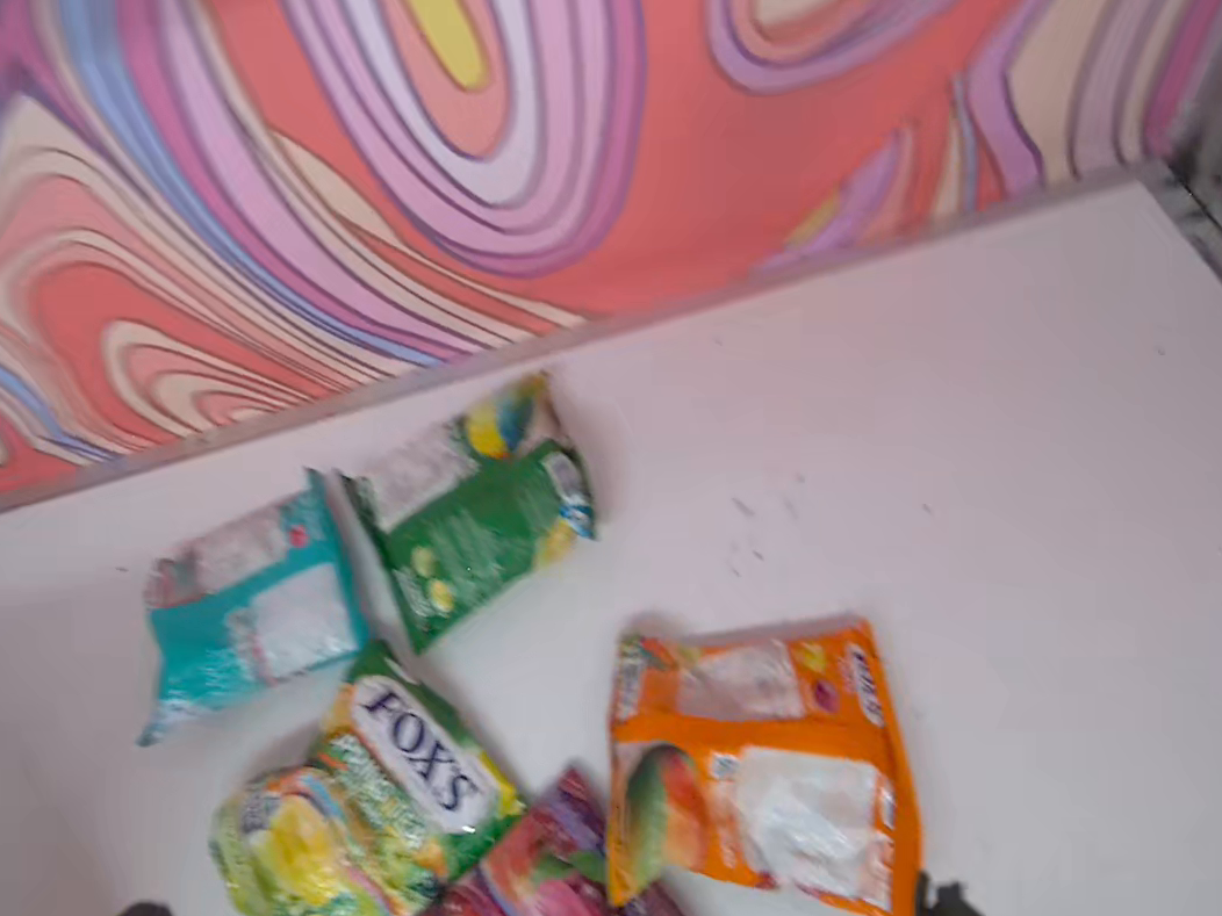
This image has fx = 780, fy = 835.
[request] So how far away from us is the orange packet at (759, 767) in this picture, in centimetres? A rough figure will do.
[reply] Looking through the camera, the orange packet at (759, 767) is about 36 cm away.
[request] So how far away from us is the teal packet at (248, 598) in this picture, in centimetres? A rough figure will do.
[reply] Looking through the camera, the teal packet at (248, 598) is about 50 cm away.
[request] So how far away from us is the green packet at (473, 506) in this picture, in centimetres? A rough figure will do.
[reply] Looking through the camera, the green packet at (473, 506) is about 48 cm away.
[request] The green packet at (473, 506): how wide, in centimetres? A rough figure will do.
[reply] To fit around the green packet at (473, 506), the fingers should spread 14 cm.
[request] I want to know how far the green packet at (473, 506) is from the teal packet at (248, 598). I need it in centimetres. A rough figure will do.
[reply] From the green packet at (473, 506) to the teal packet at (248, 598) it is 15 cm.
